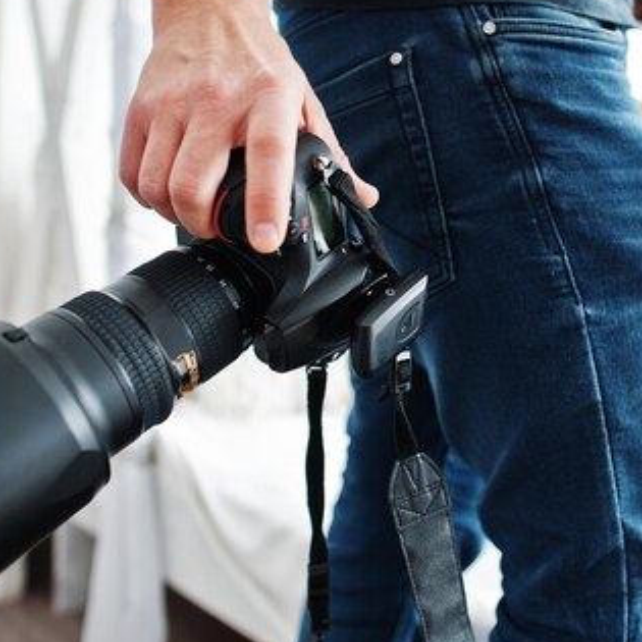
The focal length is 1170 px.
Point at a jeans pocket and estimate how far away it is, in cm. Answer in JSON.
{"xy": [394, 155], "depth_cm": 72.7}
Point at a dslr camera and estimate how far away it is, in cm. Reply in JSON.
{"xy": [129, 363], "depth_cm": 64.9}
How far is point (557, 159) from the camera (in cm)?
69.8
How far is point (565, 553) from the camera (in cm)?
69.4
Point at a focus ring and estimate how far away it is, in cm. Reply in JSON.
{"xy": [129, 353], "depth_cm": 65.2}
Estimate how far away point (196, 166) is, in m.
0.63
